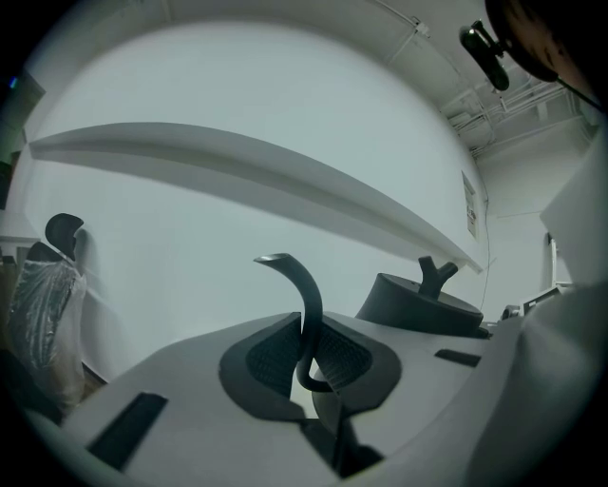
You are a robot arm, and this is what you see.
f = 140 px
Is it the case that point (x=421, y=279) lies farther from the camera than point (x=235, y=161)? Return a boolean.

True

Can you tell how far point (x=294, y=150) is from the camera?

Approximately 0.373m.

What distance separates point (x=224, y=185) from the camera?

Approximately 0.471m.

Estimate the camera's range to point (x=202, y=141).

About 0.375m from the camera.

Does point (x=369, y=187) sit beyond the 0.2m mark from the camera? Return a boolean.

True

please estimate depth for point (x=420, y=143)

The camera is 0.591m from point (x=420, y=143).

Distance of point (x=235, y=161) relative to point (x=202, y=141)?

~0.140m

